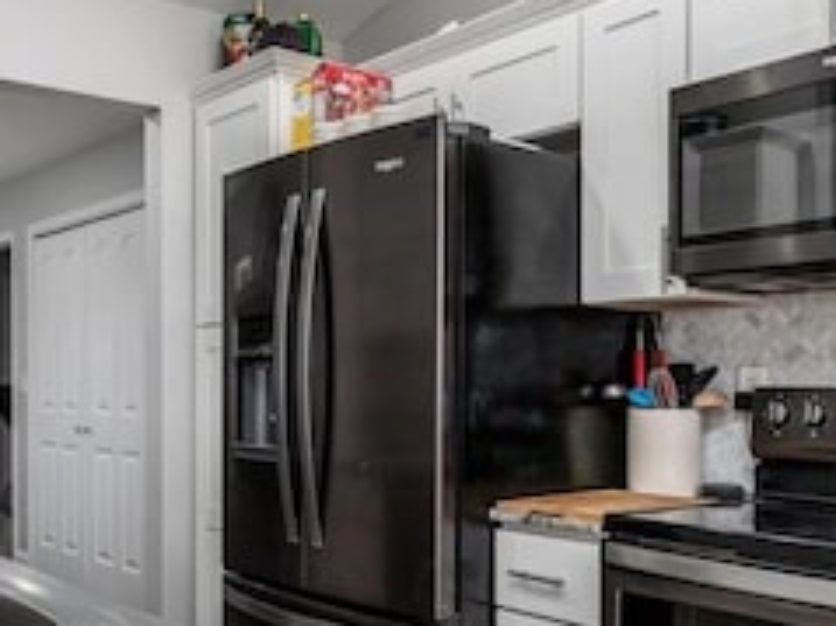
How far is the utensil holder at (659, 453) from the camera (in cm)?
272.9
